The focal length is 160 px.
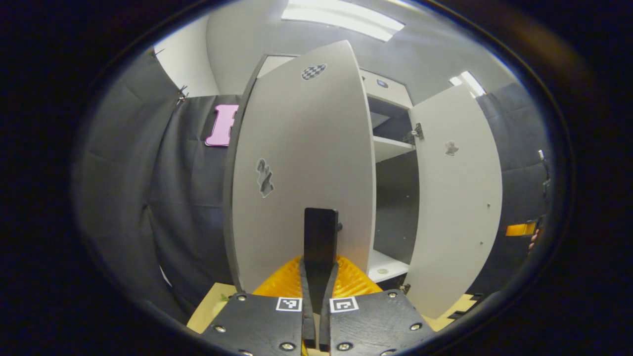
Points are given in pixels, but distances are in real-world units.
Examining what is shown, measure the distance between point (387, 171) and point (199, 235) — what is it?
91.8 centimetres

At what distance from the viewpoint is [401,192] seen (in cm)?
45.1

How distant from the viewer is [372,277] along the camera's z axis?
13.73 inches

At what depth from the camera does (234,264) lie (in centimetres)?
25.1

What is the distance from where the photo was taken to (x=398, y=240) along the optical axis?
433 millimetres

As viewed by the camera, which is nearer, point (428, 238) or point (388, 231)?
point (428, 238)

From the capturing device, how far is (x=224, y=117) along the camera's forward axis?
71.2 centimetres

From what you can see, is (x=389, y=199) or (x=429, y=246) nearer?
(x=429, y=246)

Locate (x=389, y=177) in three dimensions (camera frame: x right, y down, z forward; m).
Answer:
(0.263, -0.013, 0.517)

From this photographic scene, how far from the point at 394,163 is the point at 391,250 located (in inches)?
13.64

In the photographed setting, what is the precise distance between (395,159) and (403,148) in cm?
9.2

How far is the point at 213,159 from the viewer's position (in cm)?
67.6

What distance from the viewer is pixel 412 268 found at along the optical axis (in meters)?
0.334

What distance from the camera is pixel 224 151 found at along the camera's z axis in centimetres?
70.5

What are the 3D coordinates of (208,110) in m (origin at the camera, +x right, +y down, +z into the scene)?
(-0.608, -0.453, 0.668)

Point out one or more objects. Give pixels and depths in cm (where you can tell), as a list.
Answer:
- shoe cabinet (390,148): 40.9 cm
- hinge (414,135): 37.5 cm
- small sticker (265,177)

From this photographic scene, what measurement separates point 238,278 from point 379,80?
0.758m

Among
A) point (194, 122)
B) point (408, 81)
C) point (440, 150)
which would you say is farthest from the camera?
point (194, 122)
